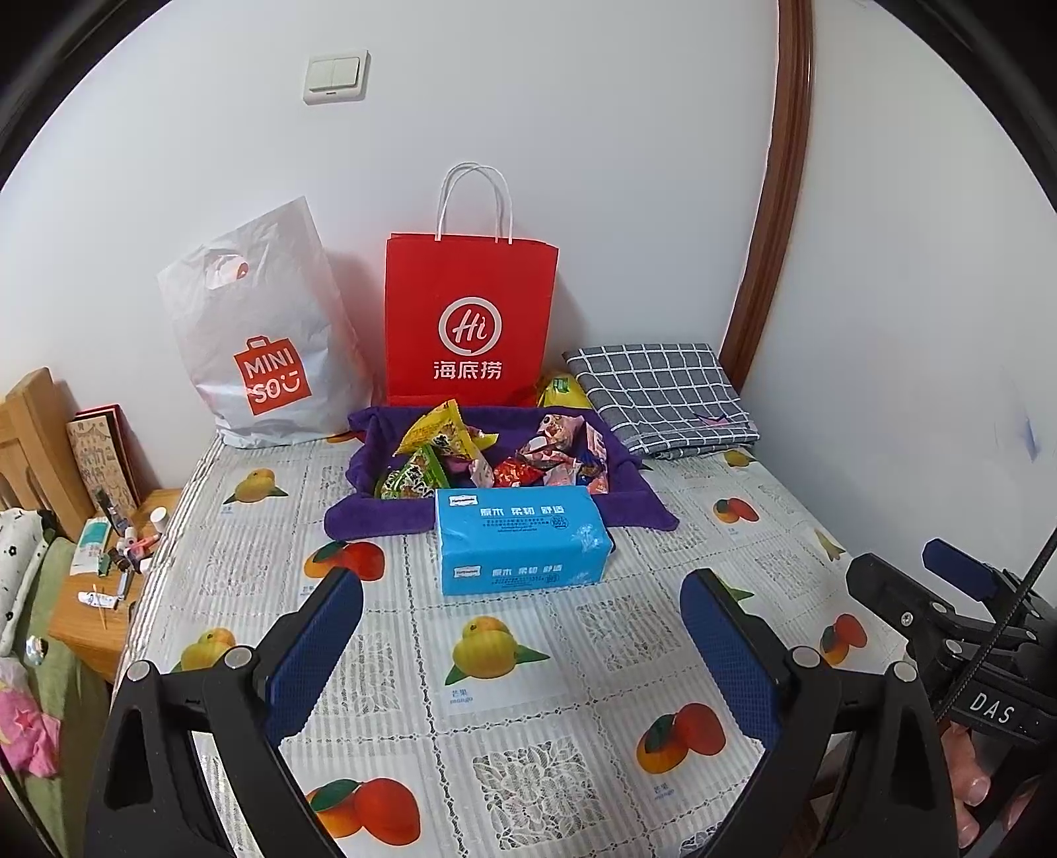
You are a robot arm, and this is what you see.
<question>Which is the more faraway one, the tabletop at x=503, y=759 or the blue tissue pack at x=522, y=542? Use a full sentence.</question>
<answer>Of the two, the tabletop at x=503, y=759 and the blue tissue pack at x=522, y=542, the farther is the blue tissue pack.</answer>
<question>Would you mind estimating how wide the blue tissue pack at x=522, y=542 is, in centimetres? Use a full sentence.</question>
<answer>The blue tissue pack at x=522, y=542 is roughly 10.0 cm across.</answer>
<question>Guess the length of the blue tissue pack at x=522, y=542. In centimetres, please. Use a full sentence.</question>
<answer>The physical length of the blue tissue pack at x=522, y=542 comes to roughly 15.2 cm.</answer>
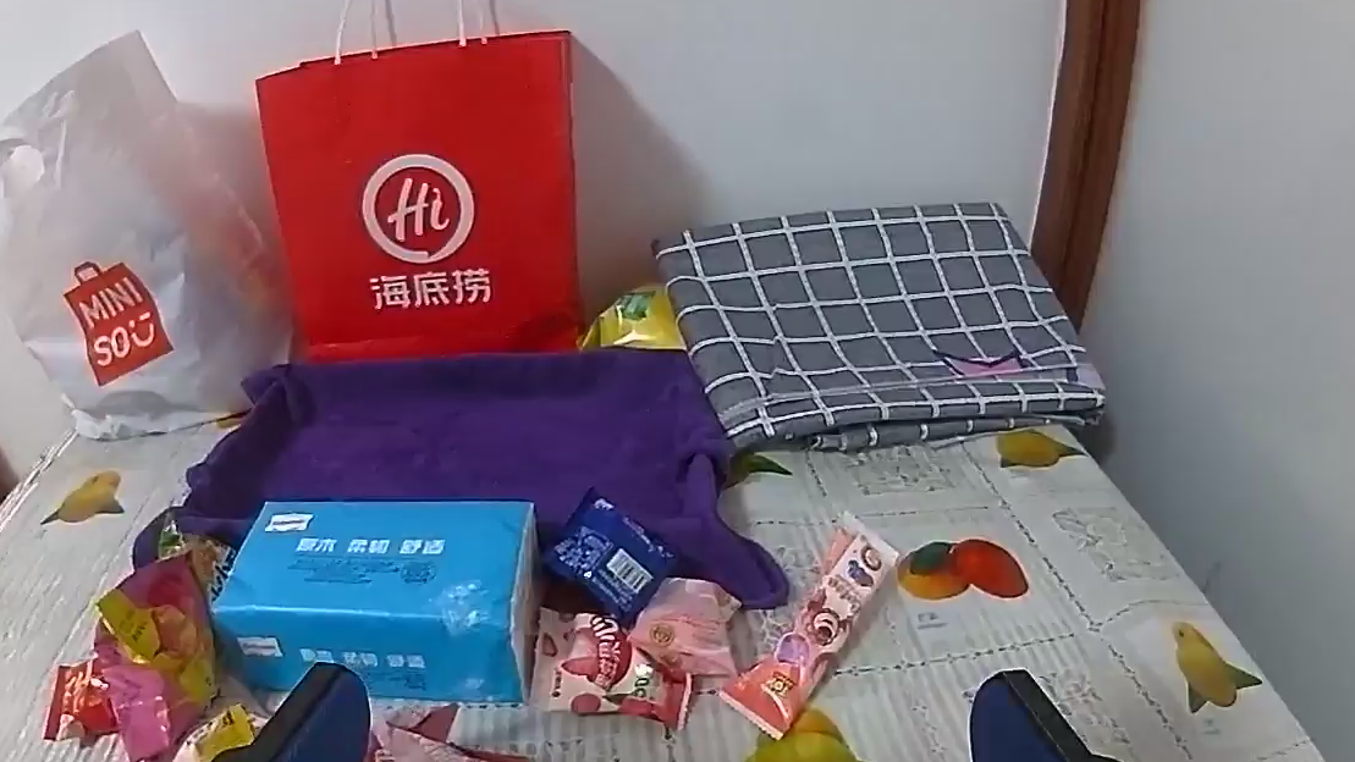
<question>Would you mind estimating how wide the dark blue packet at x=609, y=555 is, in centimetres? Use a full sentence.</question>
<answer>The dark blue packet at x=609, y=555 is roughly 5.7 cm across.</answer>
